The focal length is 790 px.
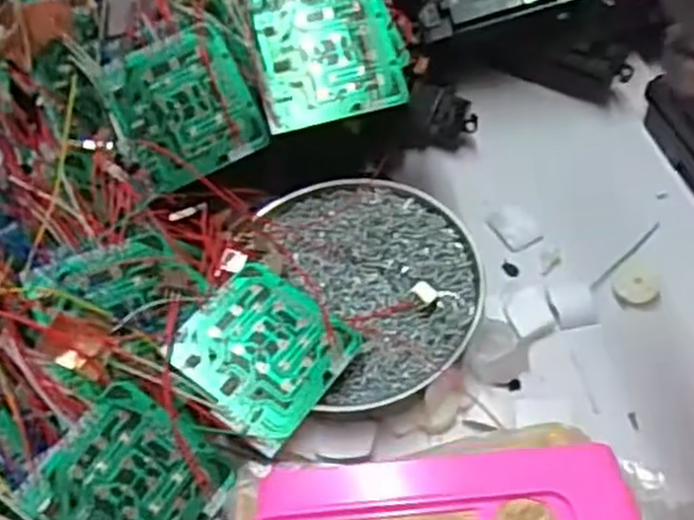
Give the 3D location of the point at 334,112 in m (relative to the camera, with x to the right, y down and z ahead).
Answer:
(-0.007, -0.077, 0.412)

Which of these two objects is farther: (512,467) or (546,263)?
(546,263)

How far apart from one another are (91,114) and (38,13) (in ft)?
0.178

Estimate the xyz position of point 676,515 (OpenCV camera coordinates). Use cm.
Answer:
(14.5, 11.2, 34.2)

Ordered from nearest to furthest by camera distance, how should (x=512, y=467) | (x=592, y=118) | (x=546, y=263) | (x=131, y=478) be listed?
(x=512, y=467) → (x=131, y=478) → (x=546, y=263) → (x=592, y=118)

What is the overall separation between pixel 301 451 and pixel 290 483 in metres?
0.082

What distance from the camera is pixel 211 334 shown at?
1.237ft

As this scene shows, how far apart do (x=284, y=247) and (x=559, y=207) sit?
157 mm

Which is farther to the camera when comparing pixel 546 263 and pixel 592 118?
pixel 592 118

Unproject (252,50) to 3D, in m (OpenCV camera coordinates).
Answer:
(-0.050, -0.110, 0.418)

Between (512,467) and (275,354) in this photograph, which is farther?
(275,354)

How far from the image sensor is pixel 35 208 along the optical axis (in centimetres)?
36.5

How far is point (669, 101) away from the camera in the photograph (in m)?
0.436

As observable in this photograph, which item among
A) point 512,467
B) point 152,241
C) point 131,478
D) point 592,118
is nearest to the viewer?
point 512,467

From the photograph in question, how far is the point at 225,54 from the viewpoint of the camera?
420 mm

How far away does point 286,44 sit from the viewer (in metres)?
0.419

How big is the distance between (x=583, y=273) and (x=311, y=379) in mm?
158

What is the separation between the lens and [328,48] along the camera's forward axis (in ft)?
1.364

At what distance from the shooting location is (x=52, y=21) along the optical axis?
395 millimetres

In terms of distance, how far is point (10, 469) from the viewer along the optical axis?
0.336 metres

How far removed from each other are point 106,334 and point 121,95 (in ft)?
0.433

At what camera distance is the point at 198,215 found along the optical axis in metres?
0.418

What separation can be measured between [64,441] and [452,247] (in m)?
0.209
